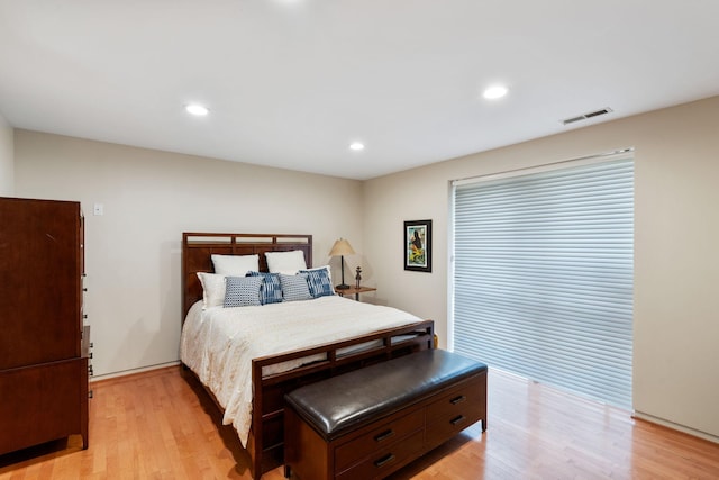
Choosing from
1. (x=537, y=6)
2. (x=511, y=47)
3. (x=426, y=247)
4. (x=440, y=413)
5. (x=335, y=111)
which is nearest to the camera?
(x=537, y=6)

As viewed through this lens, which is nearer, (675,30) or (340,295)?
(675,30)

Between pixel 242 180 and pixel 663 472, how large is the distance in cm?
445

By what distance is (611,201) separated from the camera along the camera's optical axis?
112 inches

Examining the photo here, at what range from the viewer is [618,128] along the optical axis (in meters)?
2.69

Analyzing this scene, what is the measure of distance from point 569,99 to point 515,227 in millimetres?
1502

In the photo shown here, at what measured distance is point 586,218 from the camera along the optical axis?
301 cm

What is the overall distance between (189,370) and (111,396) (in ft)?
2.20

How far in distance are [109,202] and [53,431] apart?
2039mm

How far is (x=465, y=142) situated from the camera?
3316 mm

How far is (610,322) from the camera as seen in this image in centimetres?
287

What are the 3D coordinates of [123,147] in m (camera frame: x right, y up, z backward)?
(-2.40, 0.93, -3.39)

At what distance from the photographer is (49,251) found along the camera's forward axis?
6.95 ft

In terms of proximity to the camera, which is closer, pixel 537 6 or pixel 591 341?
pixel 537 6

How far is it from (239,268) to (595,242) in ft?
11.4

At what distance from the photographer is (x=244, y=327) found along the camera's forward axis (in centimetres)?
249

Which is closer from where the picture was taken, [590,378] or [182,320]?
[590,378]

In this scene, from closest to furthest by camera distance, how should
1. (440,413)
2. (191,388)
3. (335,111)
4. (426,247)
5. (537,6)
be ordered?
(537,6), (440,413), (335,111), (191,388), (426,247)

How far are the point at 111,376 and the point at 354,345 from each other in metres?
2.65

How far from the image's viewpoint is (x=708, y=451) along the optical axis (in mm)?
2199

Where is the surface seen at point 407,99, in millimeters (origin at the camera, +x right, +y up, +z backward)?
(335, 984, -2344)

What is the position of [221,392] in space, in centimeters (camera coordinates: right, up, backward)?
(-96, -106, -233)

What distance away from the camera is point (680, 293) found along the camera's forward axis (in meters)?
2.40
